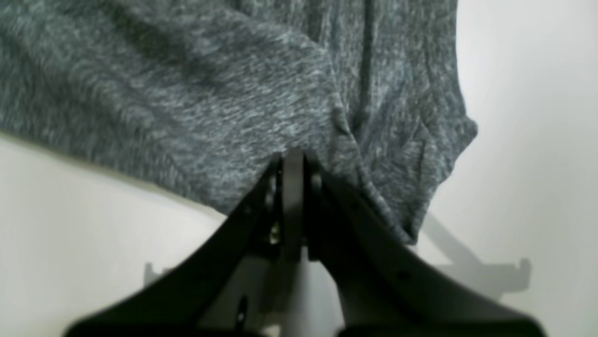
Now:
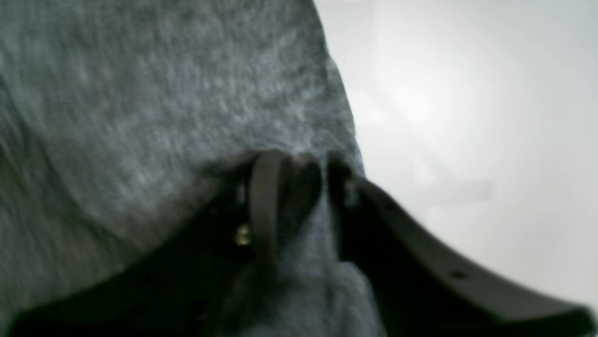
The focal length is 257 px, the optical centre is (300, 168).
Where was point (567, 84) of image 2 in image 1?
out of view
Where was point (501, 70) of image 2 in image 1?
out of view
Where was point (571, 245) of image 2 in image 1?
out of view
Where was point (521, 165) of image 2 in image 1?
out of view
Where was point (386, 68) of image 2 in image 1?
out of view
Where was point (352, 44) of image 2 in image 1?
out of view
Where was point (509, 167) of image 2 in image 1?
out of view
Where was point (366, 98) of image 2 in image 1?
out of view
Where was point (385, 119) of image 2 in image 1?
out of view
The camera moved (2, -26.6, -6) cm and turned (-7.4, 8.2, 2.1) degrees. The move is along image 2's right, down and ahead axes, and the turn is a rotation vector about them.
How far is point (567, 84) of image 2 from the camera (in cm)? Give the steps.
Same point in image 1: out of view, so can't triangulate
Estimated depth ≈ 11.2 cm
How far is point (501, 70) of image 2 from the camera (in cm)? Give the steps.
Same point in image 1: out of view, so can't triangulate
Estimated depth ≈ 11.0 cm
